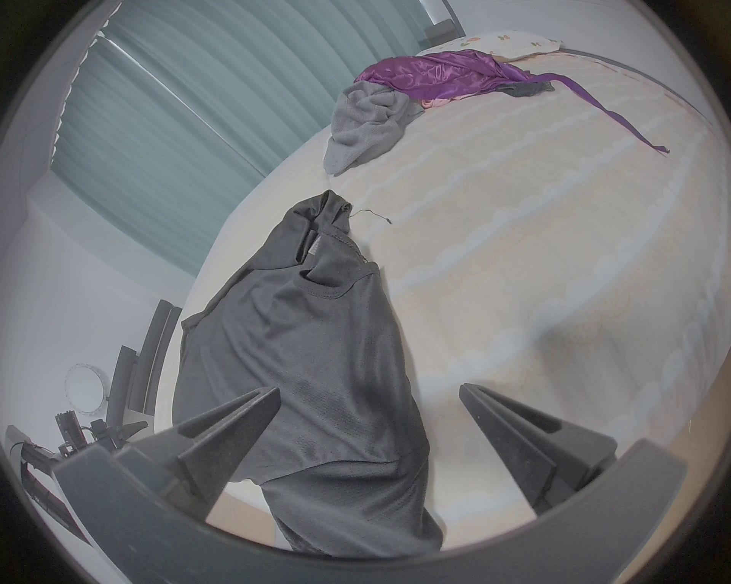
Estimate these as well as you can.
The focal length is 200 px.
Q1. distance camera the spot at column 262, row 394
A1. 0.078 meters

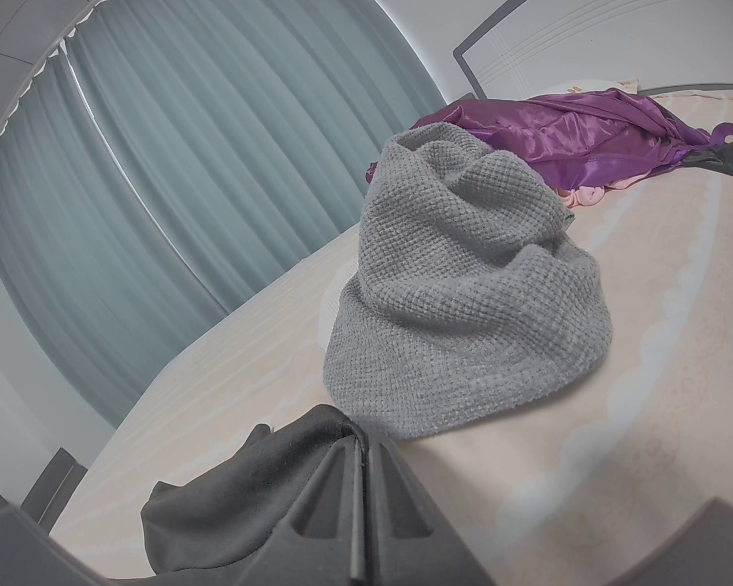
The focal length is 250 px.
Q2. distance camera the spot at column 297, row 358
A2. 0.257 meters

